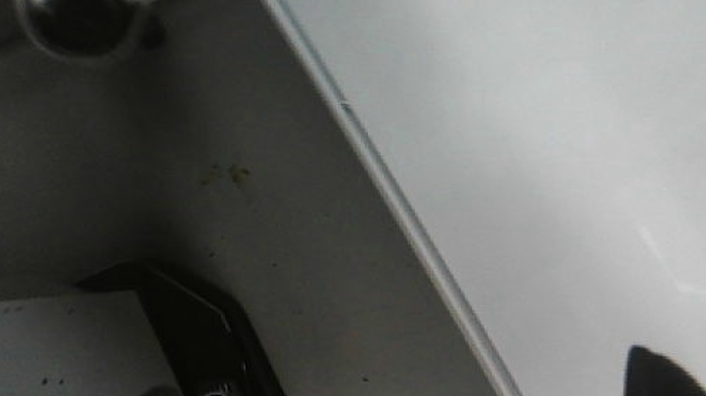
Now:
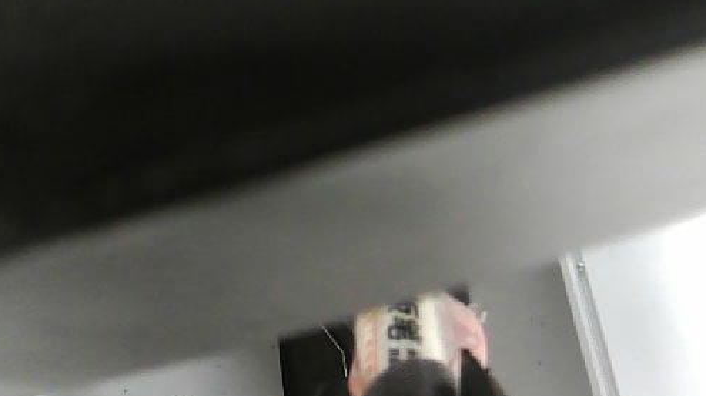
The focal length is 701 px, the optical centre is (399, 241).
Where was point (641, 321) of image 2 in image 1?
[403, 128]
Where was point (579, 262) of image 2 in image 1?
[347, 102]
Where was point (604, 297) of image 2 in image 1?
[373, 122]
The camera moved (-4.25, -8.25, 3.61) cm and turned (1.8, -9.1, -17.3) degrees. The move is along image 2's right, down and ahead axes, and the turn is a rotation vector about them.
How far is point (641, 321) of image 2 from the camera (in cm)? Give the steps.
Match in image 1: (403, 128)
Lens distortion: small
With the camera's turn undone = (403, 128) rotated by (-1.8, 9.1, 17.3) degrees = (544, 172)
Shift in y = 172 - 321 = -149 px
Pixels from centre = 172 - 241 = -69 px
Depth = (focal length × move down - pixels from centre × move ahead) / shift = (701 × (-8.25) - (-69) × 3.61) / (-149) = (-5783.25 - (-249.09)) / (-149) = -5534.16 / (-149) = 37.1 cm
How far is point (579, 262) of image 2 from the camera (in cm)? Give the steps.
Match in image 1: (347, 102)
Lens distortion: small
With the camera's turn undone = (347, 102) rotated by (-1.8, 9.1, 17.3) degrees = (497, 131)
Shift in y = 131 - 262 = -131 px
Pixels from centre = 131 - 241 = -110 px
Depth = (focal length × move down - pixels from centre × move ahead) / shift = (701 × (-8.25) - (-110) × 3.61) / (-131) = (-5783.25 - (-397.1)) / (-131) = -5386.15 / (-131) = 41.1 cm
